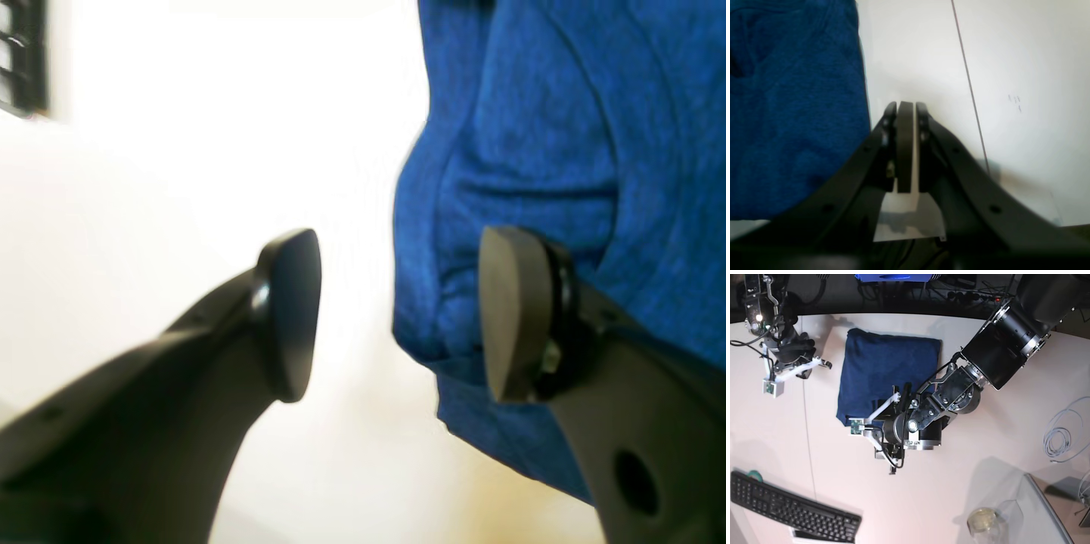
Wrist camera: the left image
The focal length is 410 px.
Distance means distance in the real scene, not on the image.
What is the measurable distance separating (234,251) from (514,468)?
0.21m

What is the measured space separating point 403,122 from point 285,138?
0.07m

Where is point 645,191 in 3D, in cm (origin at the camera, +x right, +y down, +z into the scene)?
(10.6, -3.0, 14.3)

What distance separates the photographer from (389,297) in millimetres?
217

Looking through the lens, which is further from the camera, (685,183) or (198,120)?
(198,120)

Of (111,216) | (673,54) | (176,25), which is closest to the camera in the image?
(673,54)

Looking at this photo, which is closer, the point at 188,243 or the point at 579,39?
the point at 579,39

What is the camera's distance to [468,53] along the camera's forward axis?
164mm

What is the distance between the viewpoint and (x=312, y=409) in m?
0.28

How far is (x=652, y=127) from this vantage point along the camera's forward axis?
13.8cm

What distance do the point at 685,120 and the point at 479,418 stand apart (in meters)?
0.16

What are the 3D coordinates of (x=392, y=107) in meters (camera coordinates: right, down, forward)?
(0.014, -0.075, 0.186)

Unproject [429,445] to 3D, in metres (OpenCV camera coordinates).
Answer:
(0.039, 0.101, 0.235)

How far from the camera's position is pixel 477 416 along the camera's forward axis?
0.672 ft

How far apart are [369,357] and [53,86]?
1.020 ft

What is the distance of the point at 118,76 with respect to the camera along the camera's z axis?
0.29 metres

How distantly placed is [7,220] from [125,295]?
0.606ft

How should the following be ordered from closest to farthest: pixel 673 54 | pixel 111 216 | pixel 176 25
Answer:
pixel 673 54
pixel 176 25
pixel 111 216

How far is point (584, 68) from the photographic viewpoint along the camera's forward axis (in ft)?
0.47

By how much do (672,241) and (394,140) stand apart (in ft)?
0.40

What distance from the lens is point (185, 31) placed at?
0.24 m

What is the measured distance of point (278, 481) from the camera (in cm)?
33.4

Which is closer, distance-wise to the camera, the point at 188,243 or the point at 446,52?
the point at 446,52
